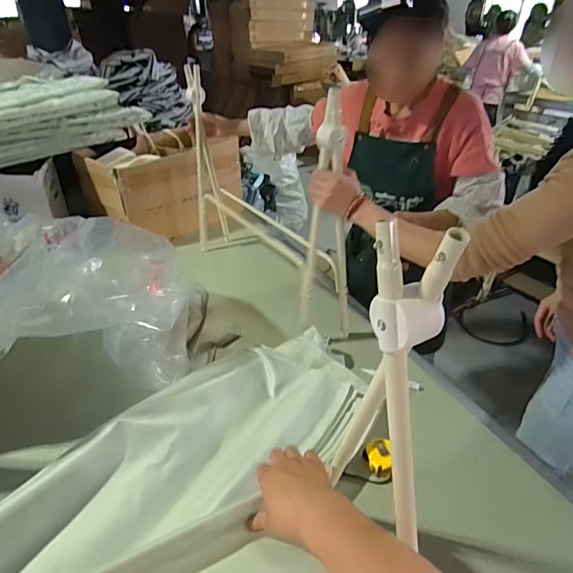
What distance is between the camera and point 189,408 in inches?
32.73

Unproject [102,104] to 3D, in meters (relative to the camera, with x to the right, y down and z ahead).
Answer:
(-0.701, -0.693, 1.636)

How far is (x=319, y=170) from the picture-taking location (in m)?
0.871

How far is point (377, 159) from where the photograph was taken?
115.8 centimetres

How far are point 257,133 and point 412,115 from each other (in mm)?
531

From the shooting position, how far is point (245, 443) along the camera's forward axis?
0.798m

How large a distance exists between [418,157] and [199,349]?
74.3 cm

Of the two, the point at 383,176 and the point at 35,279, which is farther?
the point at 383,176

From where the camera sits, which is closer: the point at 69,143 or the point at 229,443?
the point at 229,443

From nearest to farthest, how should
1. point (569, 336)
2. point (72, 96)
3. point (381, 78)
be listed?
point (569, 336)
point (381, 78)
point (72, 96)

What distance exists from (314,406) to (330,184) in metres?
0.445

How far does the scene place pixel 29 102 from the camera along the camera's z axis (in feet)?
4.692

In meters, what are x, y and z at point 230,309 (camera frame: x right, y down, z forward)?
(-0.168, 0.068, 1.285)

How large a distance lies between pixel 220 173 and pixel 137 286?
0.687 metres

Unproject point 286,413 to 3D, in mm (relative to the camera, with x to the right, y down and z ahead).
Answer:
(-1, 251, 846)

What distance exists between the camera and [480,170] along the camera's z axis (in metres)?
1.077

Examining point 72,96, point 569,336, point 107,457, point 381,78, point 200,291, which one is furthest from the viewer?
point 72,96

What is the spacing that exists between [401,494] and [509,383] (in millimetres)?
1906

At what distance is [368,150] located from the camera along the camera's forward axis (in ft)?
3.839

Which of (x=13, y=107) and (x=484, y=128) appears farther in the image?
(x=13, y=107)

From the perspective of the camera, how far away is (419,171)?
1.106 meters

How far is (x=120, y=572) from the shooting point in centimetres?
48.6

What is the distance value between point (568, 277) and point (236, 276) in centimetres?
110.4
